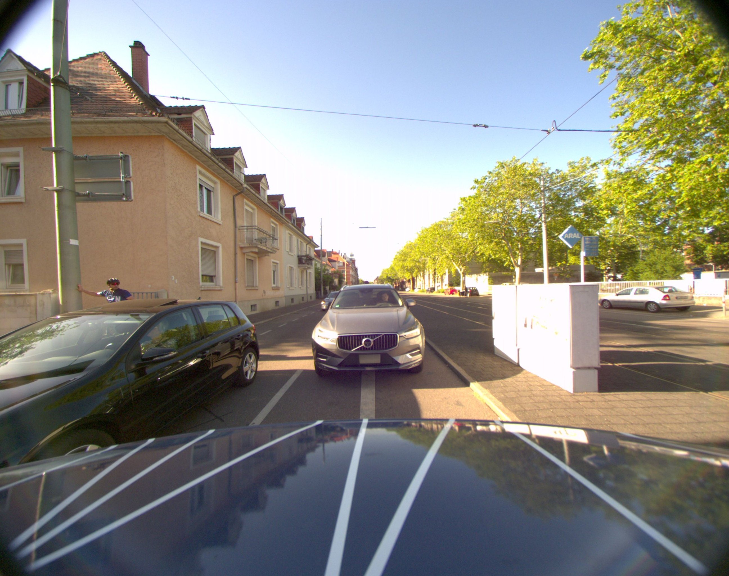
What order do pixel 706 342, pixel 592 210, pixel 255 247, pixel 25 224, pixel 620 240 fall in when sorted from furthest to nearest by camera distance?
1. pixel 620 240
2. pixel 592 210
3. pixel 255 247
4. pixel 25 224
5. pixel 706 342

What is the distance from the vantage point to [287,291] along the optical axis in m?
22.9

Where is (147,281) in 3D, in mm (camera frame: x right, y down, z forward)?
(-7887, -324, 9249)

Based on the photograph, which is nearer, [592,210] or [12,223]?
[12,223]

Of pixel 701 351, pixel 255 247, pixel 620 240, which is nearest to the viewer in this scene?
pixel 701 351

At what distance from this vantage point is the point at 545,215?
80.5 ft

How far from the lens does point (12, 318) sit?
228 inches

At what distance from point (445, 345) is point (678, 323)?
1059 centimetres

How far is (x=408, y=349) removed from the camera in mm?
3922

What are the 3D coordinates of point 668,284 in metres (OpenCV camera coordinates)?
(19.66, -0.40, 16.61)

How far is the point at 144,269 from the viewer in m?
9.23

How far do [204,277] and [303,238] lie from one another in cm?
1784

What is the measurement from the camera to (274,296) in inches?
782

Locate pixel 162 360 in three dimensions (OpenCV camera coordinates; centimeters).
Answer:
(-238, 82, 300)

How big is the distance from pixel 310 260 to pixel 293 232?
17.4ft

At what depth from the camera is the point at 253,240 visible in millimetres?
16689

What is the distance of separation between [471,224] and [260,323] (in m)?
24.2

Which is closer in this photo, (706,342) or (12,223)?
(706,342)

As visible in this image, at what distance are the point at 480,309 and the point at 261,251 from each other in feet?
45.6

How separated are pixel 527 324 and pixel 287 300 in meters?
21.0

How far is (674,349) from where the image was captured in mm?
5717

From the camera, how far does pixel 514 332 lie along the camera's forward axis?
4.38 meters

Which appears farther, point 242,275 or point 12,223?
point 242,275
